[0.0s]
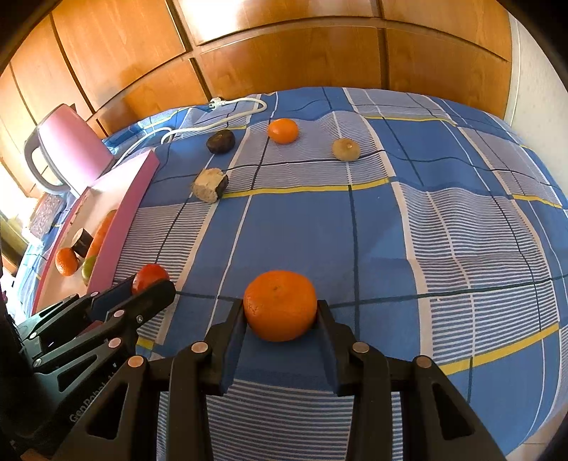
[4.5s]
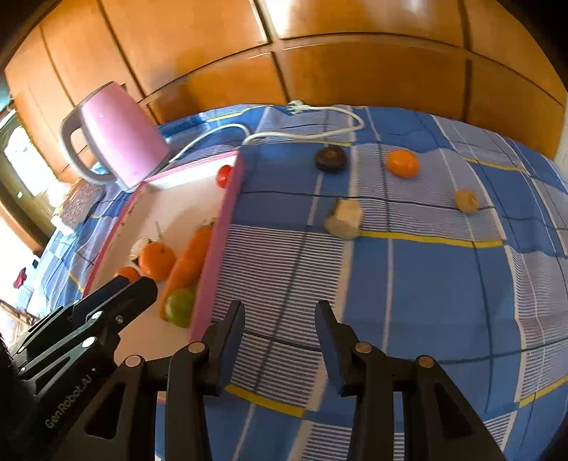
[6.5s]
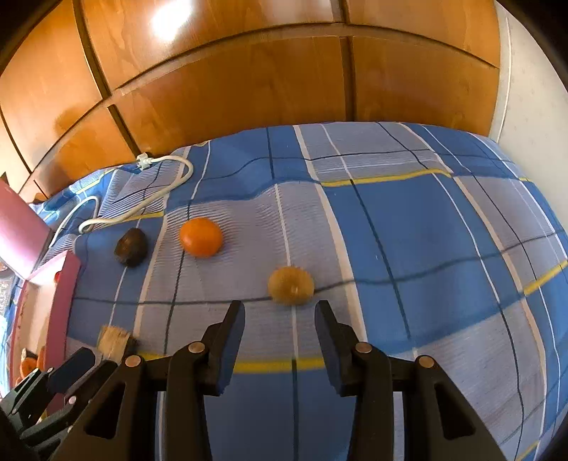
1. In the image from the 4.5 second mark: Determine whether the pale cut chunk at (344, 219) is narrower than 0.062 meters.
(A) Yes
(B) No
(A) Yes
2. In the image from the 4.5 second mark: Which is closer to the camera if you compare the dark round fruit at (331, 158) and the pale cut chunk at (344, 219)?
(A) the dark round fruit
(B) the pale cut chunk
(B) the pale cut chunk
